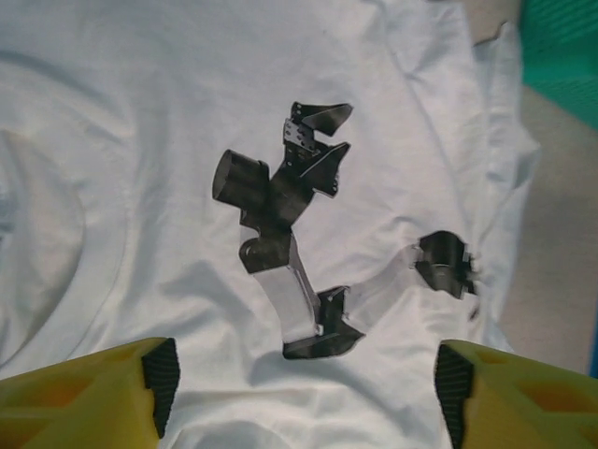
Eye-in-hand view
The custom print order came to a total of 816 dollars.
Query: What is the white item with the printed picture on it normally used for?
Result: It is normally worn on the upper body as clothing.
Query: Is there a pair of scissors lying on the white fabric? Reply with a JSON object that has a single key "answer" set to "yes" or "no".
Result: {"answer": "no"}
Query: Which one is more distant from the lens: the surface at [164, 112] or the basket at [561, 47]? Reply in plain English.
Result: the basket at [561, 47]
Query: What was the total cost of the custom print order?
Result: The custom print order cost 816 dollars in total.
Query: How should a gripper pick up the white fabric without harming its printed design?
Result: Pinch a loose fold or edge away from the print and lift gently, without scraping the design.
